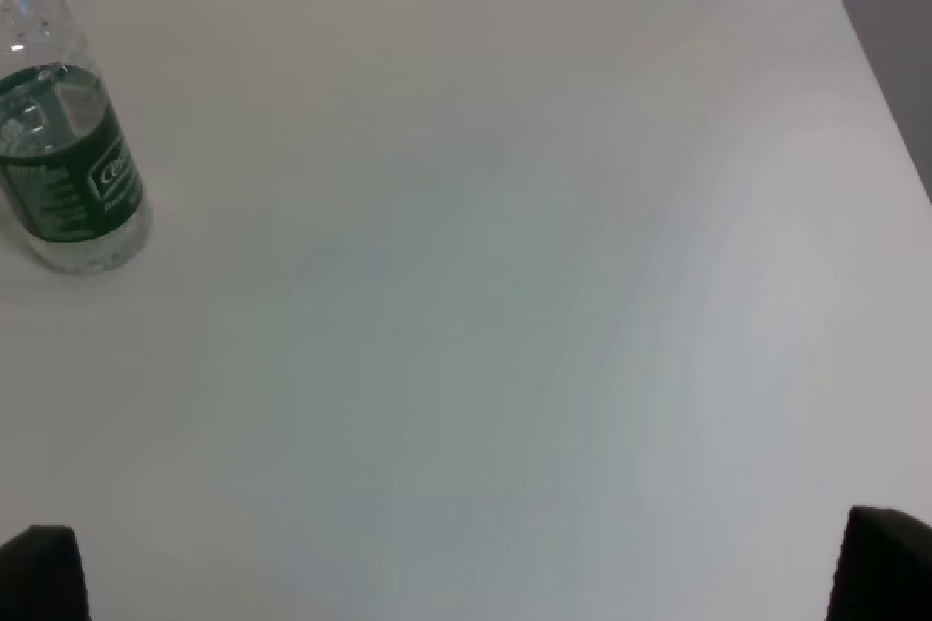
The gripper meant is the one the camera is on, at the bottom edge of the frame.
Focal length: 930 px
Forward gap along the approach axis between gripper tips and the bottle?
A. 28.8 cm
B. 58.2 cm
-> A. 28.8 cm
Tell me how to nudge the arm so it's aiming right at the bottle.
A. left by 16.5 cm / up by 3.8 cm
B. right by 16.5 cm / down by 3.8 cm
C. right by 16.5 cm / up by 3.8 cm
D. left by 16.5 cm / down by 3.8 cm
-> A. left by 16.5 cm / up by 3.8 cm
